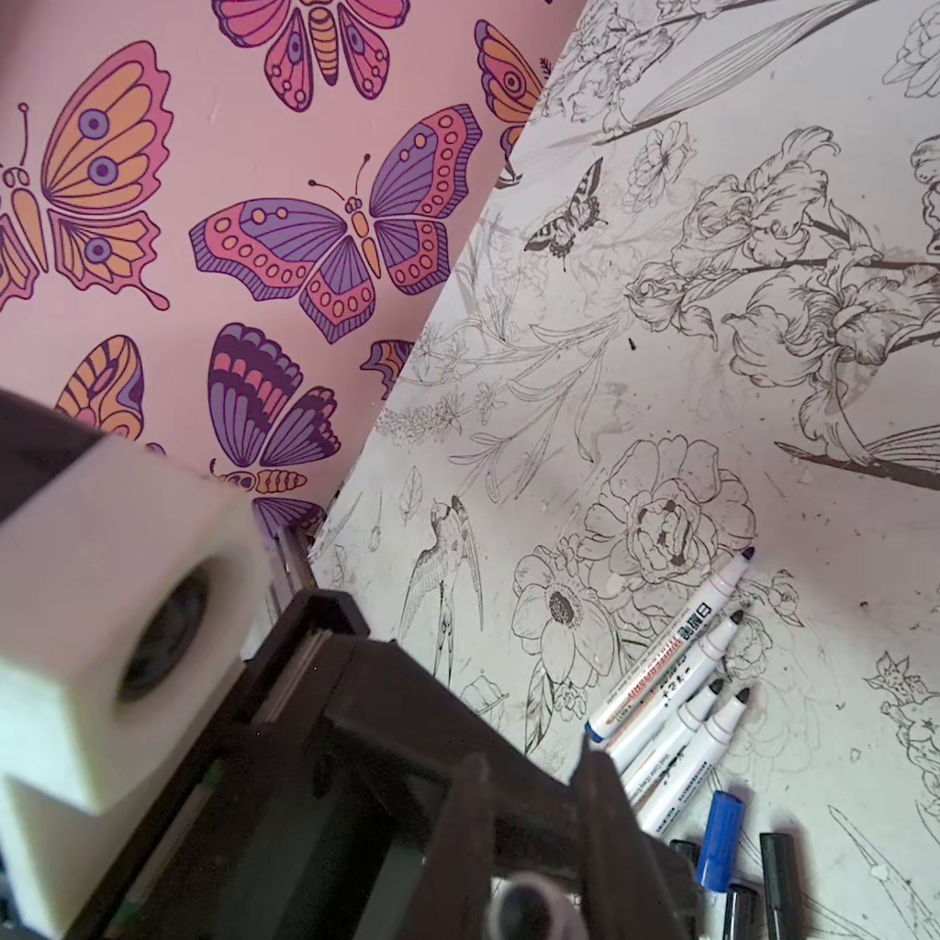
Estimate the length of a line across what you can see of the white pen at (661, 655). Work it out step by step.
Physical span ≈ 12.7 cm
Opposite edges: (588, 741), (753, 548)
Apparent span = √((753 - 588)² + (741 - 548)²) = 254 px
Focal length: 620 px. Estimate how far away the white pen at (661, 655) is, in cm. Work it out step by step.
Distance from the camera = focal length · physical span / apparent span = 620 · 12.7 / 254 = 31.0 cm
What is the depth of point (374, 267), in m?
0.642
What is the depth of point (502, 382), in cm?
49.0
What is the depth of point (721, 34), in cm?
42.7
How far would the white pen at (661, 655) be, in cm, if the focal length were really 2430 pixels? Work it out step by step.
Distance from the camera = focal length · physical span / apparent span = 2430 · 12.7 / 254 = 121.5 cm
